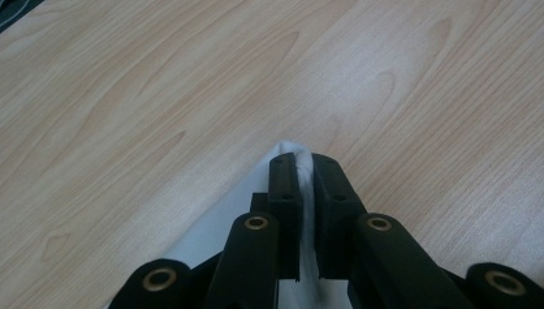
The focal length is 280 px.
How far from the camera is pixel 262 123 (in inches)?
6.71

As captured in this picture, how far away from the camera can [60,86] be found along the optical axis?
20.7 cm

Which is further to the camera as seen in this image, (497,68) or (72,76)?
(72,76)

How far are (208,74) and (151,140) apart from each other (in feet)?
0.185

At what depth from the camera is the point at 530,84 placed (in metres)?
0.150

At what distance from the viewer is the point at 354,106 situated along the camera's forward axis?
0.536ft

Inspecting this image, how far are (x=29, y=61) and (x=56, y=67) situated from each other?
0.093 ft

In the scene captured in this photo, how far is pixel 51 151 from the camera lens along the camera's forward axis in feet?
0.627

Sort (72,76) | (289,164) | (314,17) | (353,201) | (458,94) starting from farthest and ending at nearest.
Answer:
(72,76) → (314,17) → (458,94) → (289,164) → (353,201)

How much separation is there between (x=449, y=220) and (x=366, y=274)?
0.099 metres

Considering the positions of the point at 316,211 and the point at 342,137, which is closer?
the point at 316,211

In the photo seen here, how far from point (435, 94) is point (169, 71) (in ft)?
0.551

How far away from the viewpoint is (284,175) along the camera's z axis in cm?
9.2

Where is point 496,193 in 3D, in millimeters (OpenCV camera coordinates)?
(110, 19, 137)

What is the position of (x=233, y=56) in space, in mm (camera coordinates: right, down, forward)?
(-26, -65, 189)

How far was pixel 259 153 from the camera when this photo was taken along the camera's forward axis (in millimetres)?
165

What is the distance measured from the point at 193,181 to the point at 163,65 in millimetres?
89

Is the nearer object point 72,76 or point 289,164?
point 289,164

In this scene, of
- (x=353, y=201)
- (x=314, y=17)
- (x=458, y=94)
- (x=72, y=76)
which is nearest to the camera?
(x=353, y=201)

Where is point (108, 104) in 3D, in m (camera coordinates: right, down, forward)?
(-0.113, -0.034, 0.195)

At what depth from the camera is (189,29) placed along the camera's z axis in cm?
20.3

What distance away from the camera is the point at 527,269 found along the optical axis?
0.408ft
